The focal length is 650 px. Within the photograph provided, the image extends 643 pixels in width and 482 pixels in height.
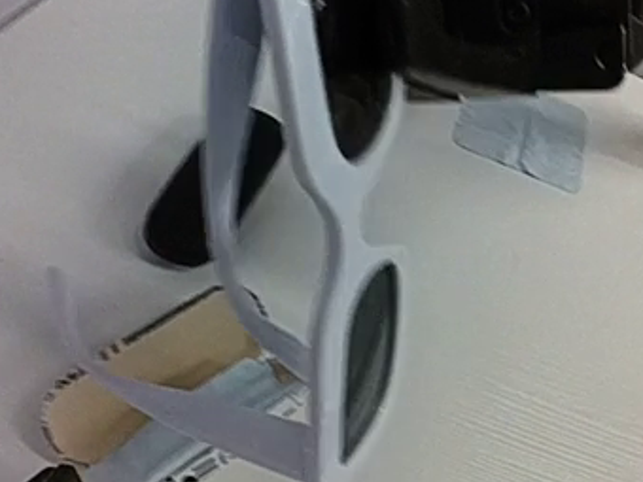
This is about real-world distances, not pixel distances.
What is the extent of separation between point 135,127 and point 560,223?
0.390 m

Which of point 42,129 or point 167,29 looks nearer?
point 42,129

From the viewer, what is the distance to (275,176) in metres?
0.537

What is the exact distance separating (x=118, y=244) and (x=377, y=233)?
204mm

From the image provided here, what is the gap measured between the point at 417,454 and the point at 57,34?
0.519 metres

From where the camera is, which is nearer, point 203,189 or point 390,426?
point 390,426

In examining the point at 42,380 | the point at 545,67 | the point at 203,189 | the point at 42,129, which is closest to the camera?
the point at 545,67

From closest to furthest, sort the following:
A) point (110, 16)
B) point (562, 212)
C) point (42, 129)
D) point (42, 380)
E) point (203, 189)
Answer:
point (42, 380) → point (203, 189) → point (42, 129) → point (562, 212) → point (110, 16)

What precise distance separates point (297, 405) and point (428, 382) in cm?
9.6

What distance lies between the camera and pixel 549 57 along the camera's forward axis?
0.165 meters

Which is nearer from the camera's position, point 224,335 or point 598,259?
point 224,335

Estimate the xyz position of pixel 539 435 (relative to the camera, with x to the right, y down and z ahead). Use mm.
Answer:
(154, 142, 431)

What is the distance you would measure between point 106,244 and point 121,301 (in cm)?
5.1

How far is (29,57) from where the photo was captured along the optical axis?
57.5 cm

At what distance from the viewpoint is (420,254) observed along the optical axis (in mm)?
514

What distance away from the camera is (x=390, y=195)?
545mm

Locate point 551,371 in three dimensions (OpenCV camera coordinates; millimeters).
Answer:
(173, 102, 464)

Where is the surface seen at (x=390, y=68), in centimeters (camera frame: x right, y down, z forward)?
(1.3, -3.1, 11.5)

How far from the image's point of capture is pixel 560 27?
167 mm

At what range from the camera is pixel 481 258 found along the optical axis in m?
0.520

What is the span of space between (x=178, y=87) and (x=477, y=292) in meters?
0.327

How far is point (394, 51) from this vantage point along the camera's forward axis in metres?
0.113

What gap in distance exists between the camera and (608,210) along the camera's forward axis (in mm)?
580
